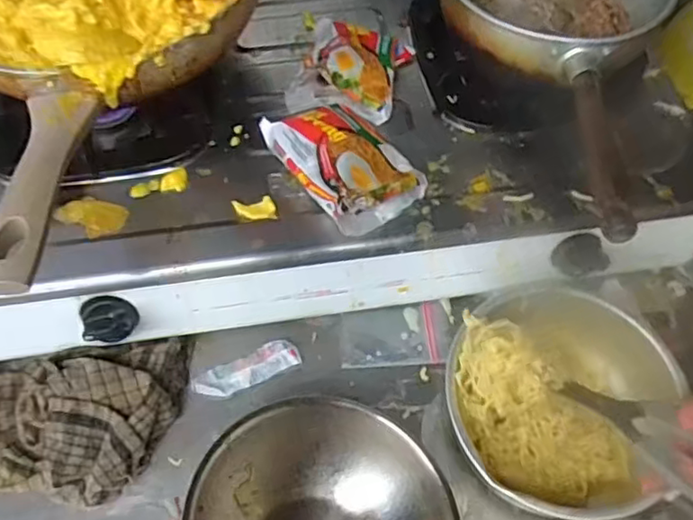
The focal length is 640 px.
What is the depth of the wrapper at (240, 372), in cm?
58.6
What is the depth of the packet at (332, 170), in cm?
54.4
